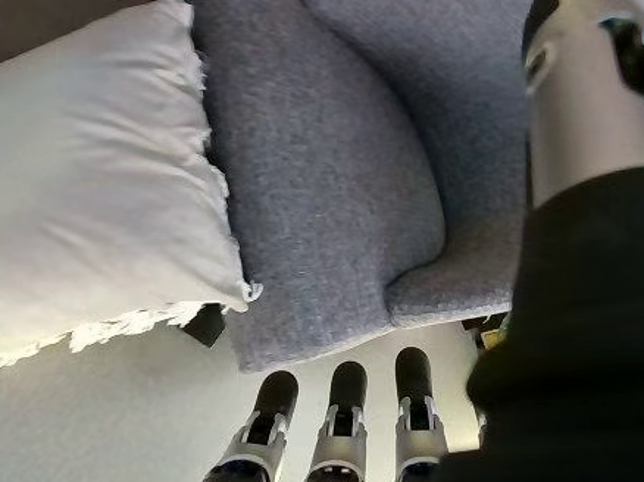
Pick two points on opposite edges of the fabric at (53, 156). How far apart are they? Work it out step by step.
Physical span: about 34.5 cm
Opposite edges: (32, 52), (92, 341)
Span in the image = sqrt((92 - 32)^2 + (341 - 52)^2) = 295 px
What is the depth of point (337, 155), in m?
0.653
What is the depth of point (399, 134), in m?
0.897
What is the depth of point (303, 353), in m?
0.538
